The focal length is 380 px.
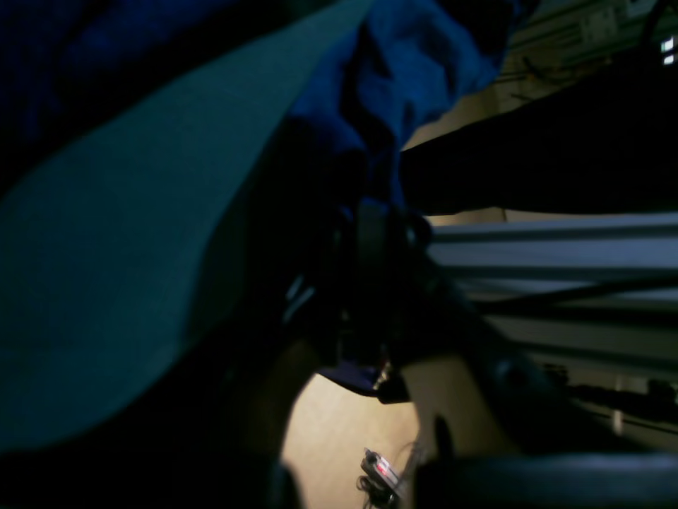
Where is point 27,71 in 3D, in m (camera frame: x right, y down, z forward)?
(-0.061, -0.036, 0.079)

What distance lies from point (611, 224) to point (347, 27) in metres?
0.171

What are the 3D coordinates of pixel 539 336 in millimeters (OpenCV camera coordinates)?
(111, 46, 206)

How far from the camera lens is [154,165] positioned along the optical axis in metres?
0.099

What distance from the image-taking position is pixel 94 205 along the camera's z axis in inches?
3.54

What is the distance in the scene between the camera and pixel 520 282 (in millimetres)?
202

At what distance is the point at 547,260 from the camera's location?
203 millimetres

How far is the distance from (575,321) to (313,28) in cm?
18.0

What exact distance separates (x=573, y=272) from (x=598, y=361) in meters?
0.052

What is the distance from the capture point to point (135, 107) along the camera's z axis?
0.094 meters

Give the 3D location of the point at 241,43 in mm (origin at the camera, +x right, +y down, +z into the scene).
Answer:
(-28, -61, 113)

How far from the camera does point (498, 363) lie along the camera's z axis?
6.2 centimetres

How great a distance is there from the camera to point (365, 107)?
141mm

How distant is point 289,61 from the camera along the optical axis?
0.125m

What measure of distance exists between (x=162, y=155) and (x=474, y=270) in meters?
0.176

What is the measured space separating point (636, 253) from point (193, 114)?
205 mm

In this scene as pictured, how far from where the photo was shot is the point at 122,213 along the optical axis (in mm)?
94

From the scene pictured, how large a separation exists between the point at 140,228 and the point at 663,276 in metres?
0.210
